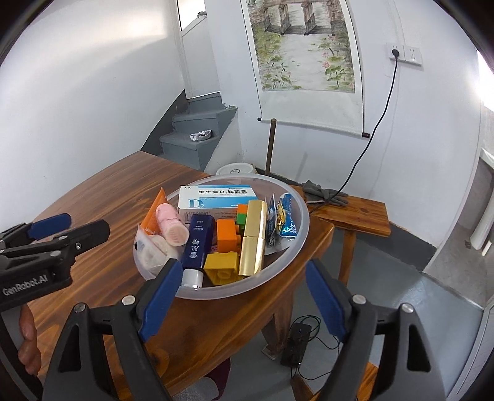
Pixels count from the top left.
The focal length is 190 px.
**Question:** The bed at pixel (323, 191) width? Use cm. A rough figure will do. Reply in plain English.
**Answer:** I don't see a bed.

